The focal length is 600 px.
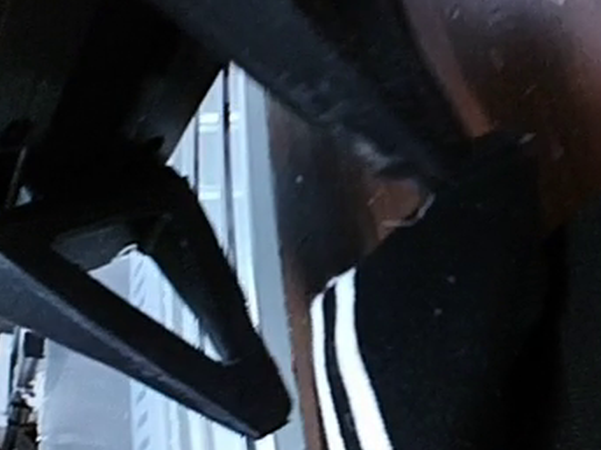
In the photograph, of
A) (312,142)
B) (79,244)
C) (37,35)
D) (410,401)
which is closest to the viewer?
(410,401)

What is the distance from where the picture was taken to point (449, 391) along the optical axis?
0.237ft

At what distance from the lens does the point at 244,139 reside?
0.211 meters

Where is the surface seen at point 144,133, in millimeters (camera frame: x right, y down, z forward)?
(-40, -23, 146)

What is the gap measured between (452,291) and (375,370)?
0.048ft

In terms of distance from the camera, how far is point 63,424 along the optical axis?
437mm

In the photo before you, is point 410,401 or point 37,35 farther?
point 37,35

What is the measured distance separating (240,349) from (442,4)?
0.293ft

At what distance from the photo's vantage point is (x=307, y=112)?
0.080 metres

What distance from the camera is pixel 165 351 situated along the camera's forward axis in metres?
0.114

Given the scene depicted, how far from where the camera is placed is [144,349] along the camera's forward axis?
113 mm

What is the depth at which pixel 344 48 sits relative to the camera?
0.077 meters

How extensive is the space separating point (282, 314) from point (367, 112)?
0.316 ft

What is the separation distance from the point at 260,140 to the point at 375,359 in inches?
5.29

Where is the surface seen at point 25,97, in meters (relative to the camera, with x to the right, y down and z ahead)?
(-0.052, -0.024, 0.102)

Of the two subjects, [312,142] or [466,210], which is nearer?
[466,210]

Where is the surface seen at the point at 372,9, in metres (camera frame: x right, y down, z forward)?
(0.012, -0.039, 0.103)

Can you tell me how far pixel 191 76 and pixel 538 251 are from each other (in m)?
0.095

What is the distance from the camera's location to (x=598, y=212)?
7.7 centimetres

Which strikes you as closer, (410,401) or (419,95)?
(410,401)

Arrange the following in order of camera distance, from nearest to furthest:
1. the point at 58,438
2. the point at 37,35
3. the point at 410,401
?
the point at 410,401, the point at 37,35, the point at 58,438

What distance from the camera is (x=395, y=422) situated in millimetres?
73

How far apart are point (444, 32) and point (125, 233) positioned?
8.8cm
